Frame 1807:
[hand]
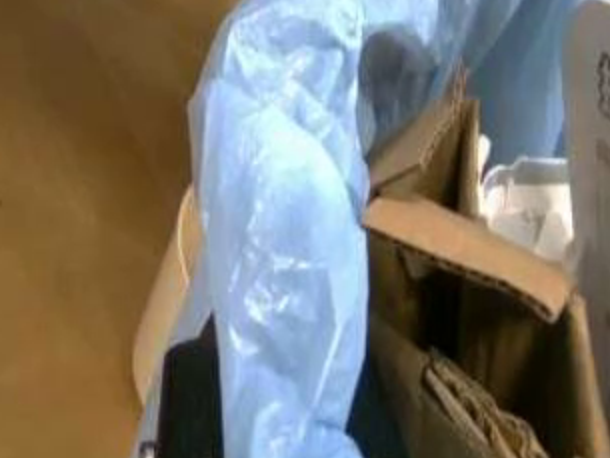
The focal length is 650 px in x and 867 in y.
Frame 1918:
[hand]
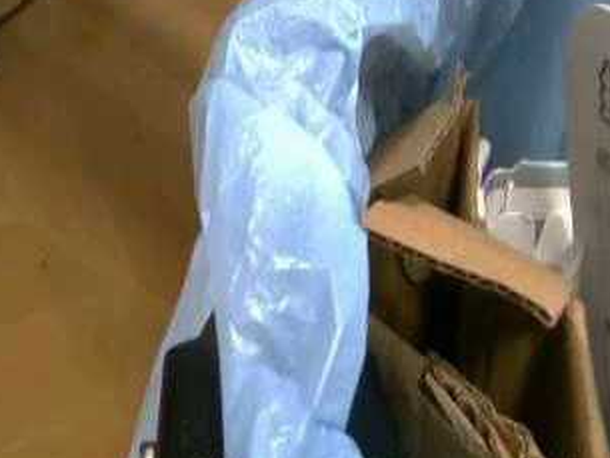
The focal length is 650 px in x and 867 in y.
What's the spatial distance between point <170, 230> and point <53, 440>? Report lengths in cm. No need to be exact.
About 37 centimeters.
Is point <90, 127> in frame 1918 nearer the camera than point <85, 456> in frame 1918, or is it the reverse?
Looks like point <85, 456> in frame 1918.
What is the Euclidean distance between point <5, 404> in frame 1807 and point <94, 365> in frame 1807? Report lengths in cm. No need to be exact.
Roughly 13 centimeters.
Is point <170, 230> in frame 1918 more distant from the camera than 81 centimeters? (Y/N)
Y
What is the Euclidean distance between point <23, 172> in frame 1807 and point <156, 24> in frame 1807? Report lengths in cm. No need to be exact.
Roughly 41 centimeters in a straight line.
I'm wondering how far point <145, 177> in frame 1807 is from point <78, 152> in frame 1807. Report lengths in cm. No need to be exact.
11 centimeters
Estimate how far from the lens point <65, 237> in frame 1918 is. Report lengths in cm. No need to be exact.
Point <65, 237> in frame 1918 sits about 100 centimeters away.
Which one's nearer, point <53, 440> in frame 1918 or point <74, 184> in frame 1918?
Point <53, 440> in frame 1918.
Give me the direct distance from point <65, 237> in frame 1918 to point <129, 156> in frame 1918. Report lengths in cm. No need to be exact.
Just about 19 centimeters.
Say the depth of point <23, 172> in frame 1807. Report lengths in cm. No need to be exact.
That's 95 centimeters.
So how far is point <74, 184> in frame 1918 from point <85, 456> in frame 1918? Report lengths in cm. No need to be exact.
Somewhere around 37 centimeters.
